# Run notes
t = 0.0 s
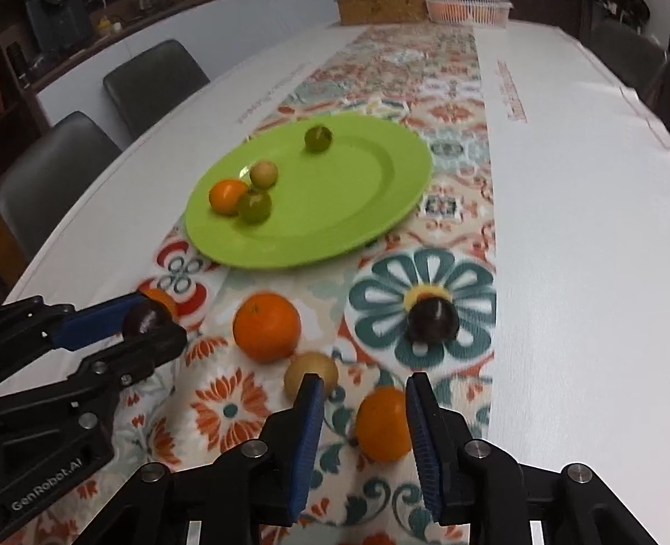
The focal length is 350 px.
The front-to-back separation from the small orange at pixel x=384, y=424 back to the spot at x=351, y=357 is 0.05 metres.
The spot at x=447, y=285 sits 0.21 metres from the camera.
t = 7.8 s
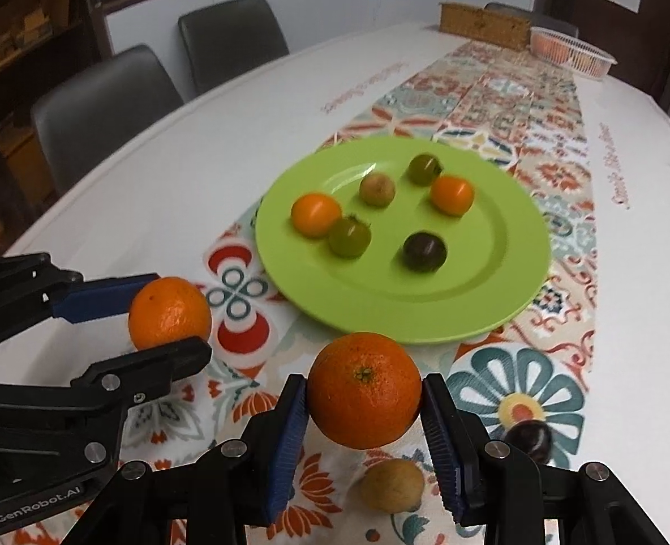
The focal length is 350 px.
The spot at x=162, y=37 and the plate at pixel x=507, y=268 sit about 1.09 metres from each other.
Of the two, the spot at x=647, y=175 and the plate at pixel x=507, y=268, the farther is the spot at x=647, y=175.
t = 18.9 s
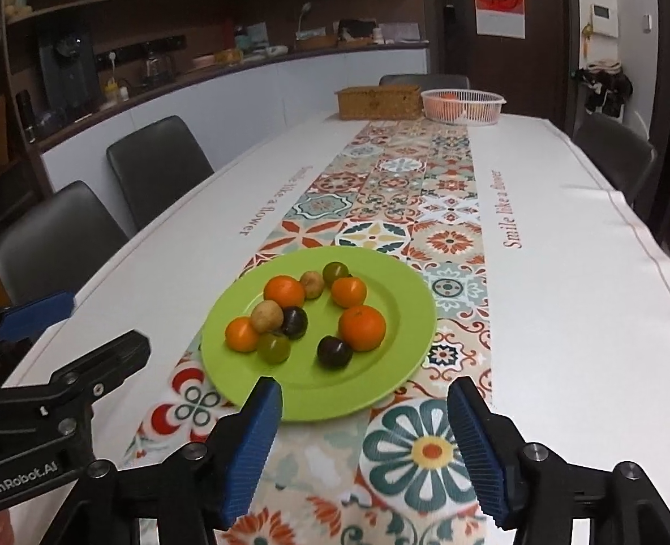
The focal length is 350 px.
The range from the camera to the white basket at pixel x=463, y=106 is 0.87 metres.
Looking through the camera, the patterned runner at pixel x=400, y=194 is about 0.54 metres away.
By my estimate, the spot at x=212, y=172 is 1.26 metres from the camera.
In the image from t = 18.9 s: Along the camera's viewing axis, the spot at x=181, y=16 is 1.49 metres out.
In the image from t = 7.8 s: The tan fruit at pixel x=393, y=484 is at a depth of 0.13 metres.
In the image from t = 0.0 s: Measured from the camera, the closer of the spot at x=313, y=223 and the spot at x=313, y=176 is the spot at x=313, y=223.
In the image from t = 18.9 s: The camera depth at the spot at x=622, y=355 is 0.24 metres.
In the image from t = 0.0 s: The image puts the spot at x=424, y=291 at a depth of 0.21 metres.
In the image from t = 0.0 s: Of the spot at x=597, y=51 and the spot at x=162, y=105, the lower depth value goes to the spot at x=597, y=51.
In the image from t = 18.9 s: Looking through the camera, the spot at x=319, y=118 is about 1.12 metres away.
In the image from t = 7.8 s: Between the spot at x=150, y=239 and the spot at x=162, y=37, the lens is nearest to the spot at x=150, y=239.
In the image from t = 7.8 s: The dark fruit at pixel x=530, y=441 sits 0.14 metres from the camera.
